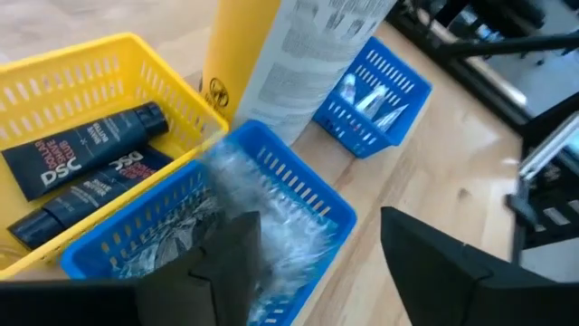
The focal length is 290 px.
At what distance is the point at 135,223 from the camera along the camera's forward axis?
175mm

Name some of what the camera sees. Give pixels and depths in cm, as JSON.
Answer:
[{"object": "travel size toiletries", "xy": [374, 95], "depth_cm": 37.7}]

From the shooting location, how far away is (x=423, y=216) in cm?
33.6

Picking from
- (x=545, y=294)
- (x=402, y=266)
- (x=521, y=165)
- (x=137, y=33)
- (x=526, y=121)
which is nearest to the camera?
(x=545, y=294)

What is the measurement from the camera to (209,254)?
6.9 cm

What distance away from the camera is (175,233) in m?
0.21

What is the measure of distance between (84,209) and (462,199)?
406mm

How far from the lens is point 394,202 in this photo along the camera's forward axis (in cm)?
33.0

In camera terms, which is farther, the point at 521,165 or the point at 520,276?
the point at 521,165

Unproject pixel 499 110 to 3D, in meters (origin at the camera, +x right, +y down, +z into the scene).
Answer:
(0.389, -0.104, 0.543)

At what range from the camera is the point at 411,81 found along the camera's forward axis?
0.39 metres

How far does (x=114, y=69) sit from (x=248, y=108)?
0.367ft

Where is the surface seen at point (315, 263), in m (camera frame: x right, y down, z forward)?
(0.016, 0.067, 0.204)

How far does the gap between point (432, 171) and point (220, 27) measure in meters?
0.32

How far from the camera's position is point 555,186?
0.55 metres

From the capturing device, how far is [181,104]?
0.23 m

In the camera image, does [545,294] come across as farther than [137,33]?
No
